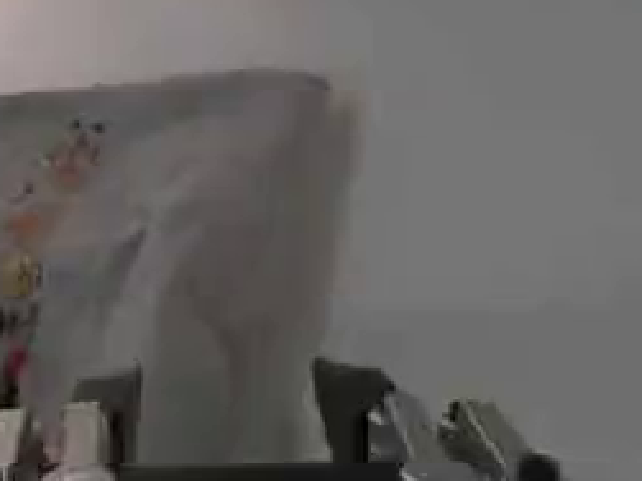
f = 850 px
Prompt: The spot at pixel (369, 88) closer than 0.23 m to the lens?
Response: no

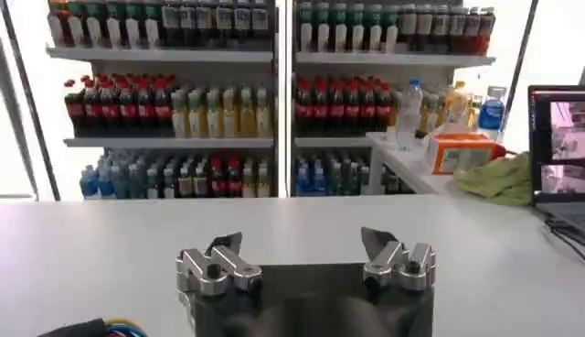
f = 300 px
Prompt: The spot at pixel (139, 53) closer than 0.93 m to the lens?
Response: no

